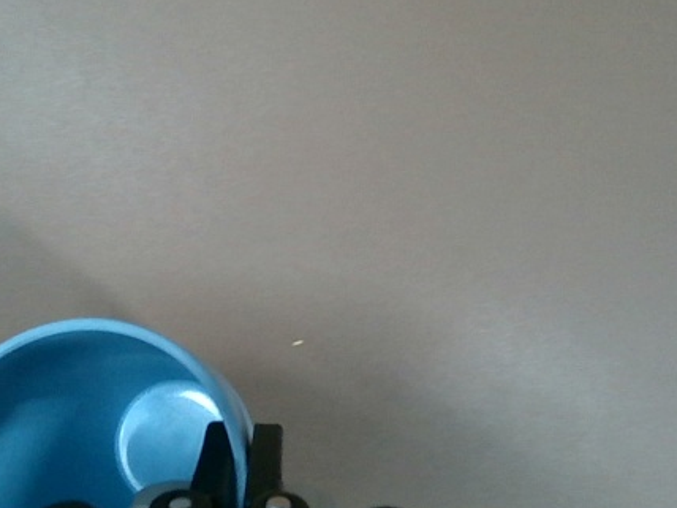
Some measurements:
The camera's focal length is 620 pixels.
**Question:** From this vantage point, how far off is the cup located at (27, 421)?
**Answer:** 6.8 in

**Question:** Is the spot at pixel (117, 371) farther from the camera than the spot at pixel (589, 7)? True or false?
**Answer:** False

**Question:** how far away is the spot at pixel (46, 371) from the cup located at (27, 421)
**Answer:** 0.6 in

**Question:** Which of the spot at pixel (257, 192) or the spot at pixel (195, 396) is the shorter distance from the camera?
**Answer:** The spot at pixel (195, 396)

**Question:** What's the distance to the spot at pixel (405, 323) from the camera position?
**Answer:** 11.9 in

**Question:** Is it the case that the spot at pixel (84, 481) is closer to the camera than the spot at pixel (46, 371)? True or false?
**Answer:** False

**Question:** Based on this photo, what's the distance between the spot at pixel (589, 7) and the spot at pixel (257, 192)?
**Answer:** 7.6 in

